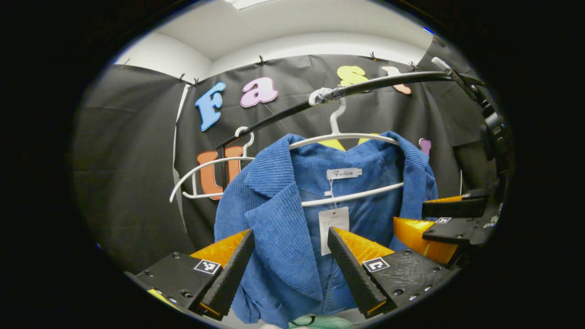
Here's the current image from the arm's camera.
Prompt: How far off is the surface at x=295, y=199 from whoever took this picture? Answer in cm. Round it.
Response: The depth is 16 cm.

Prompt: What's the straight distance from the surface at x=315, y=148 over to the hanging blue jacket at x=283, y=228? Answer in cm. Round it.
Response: I'd say 13 cm.

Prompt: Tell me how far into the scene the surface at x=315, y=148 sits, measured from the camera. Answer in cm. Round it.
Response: 21 cm or so.

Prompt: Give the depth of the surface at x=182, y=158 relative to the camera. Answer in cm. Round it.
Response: The surface at x=182, y=158 sits about 68 cm away.

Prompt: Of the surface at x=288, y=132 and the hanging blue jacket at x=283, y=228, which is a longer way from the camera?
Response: The surface at x=288, y=132 lies farther out.

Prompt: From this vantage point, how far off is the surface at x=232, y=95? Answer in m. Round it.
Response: I'd estimate 0.70 m.

